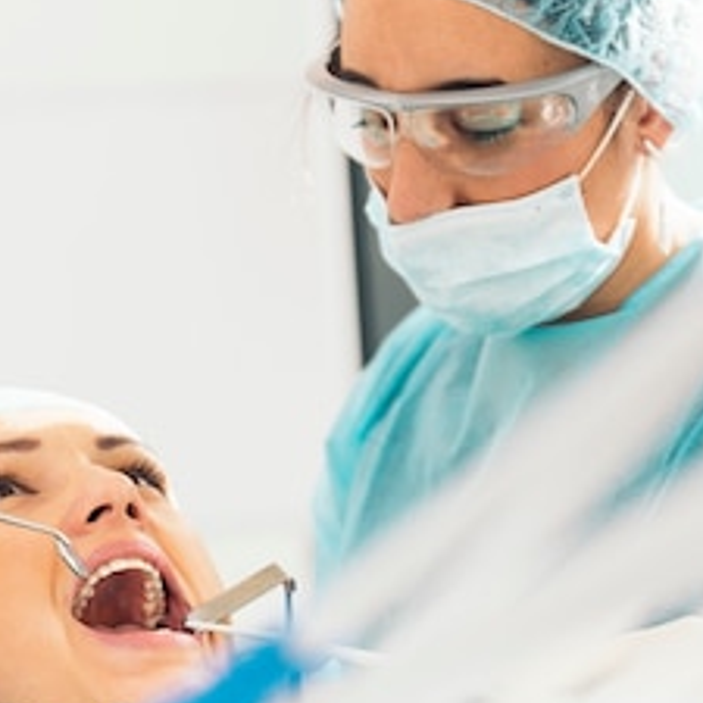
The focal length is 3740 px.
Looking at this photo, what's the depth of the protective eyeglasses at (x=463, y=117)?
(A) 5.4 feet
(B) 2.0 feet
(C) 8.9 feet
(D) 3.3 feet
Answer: A
